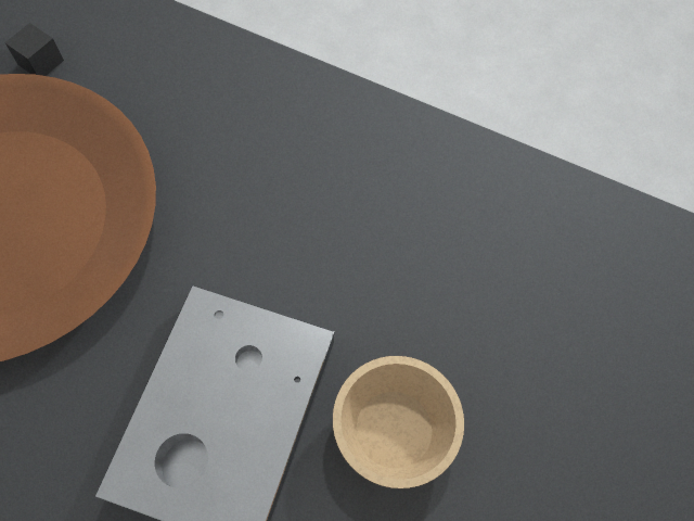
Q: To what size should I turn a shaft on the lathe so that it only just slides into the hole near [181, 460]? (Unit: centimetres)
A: 3 centimetres.
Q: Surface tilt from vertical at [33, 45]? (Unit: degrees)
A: 89 deg.
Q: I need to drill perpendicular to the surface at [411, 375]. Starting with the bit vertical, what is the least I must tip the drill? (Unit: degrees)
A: 73 deg.
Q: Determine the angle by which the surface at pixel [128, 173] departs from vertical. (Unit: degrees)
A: 62 deg.
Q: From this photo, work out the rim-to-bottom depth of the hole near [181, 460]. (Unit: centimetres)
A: 2 centimetres.
